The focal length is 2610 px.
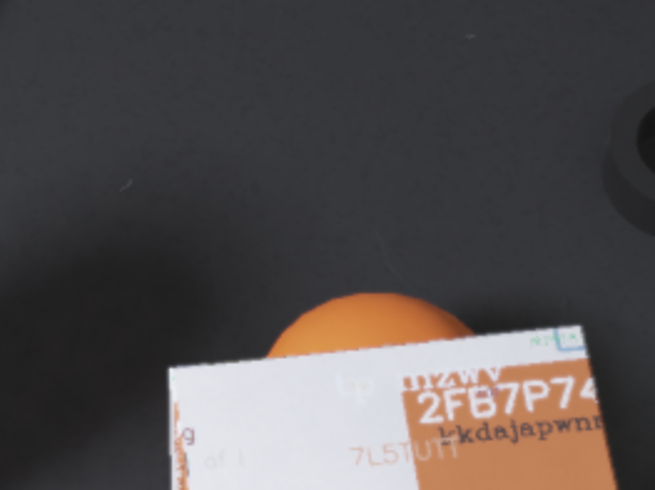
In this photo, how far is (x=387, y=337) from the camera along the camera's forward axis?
0.705m

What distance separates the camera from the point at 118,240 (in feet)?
2.595

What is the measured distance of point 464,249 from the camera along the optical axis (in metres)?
0.794

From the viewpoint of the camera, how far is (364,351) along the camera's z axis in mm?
604

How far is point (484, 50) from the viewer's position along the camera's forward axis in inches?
32.72
